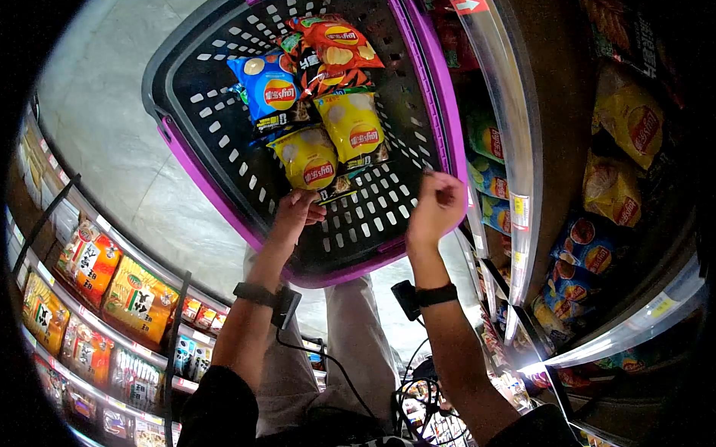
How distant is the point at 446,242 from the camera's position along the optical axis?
131.2 centimetres

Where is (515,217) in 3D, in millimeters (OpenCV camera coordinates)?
(288, -11, 357)

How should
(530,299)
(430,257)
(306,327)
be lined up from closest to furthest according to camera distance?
(430,257), (530,299), (306,327)

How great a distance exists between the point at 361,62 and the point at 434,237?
0.340 metres

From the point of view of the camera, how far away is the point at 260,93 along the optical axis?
384 mm

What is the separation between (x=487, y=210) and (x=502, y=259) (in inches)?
14.71

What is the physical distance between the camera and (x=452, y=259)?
1.475 metres

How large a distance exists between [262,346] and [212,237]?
0.842 metres

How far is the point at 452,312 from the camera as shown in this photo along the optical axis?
0.994 ft

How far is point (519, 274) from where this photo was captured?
505 millimetres

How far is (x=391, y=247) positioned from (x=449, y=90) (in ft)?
1.137

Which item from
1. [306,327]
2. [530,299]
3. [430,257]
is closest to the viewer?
[430,257]

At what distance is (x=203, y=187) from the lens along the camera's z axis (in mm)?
309

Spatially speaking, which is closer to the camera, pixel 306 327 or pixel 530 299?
pixel 530 299

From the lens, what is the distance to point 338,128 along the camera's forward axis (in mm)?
527

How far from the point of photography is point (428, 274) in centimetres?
33.0

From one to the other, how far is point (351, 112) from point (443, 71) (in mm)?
292

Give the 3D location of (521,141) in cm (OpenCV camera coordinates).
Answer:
(21.1, -10.6, 23.2)

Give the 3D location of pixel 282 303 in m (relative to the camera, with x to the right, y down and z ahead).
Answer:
(-0.120, 0.126, 0.340)

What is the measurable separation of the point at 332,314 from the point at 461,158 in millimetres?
462

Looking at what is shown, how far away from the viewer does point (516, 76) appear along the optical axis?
0.168 m
